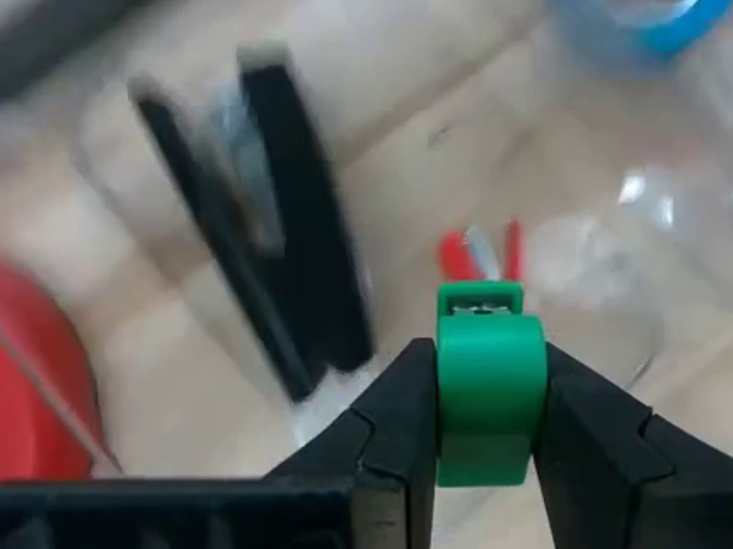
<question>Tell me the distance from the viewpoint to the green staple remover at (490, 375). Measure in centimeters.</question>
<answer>8.8 cm</answer>
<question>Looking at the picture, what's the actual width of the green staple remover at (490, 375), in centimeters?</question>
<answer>1.7 cm</answer>
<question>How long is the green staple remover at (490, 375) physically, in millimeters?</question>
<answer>37 mm</answer>
